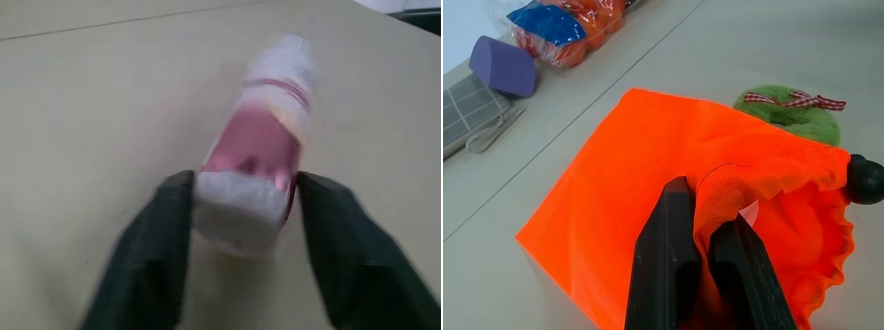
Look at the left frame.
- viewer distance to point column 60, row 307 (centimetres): 8.4
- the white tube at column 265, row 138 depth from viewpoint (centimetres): 9.3
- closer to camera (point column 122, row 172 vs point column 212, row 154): point column 212, row 154
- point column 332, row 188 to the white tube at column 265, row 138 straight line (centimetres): 2.7
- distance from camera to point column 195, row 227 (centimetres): 9.6
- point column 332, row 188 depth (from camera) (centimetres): 8.1
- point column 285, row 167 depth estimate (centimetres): 8.8
